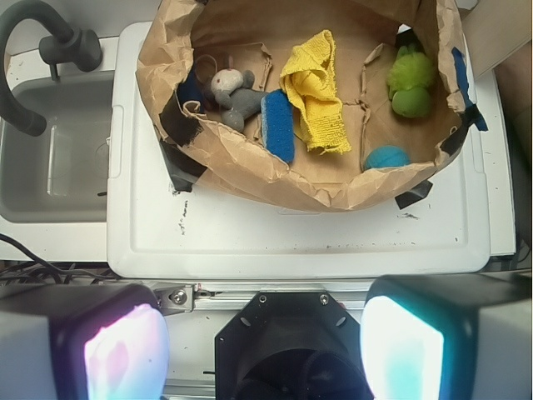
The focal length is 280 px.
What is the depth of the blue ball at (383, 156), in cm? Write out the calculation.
Actual size ~ 3.6 cm
Edges: (367, 158), (407, 155)
Apparent size = sqrt((407 - 367)**2 + (158 - 155)**2) = 40 px
Distance = focal length * actual size / apparent size = 280 * 3.6 / 40 = 25.2 cm
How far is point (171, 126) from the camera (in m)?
0.177
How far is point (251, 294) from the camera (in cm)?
28.7
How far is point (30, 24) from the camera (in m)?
0.323
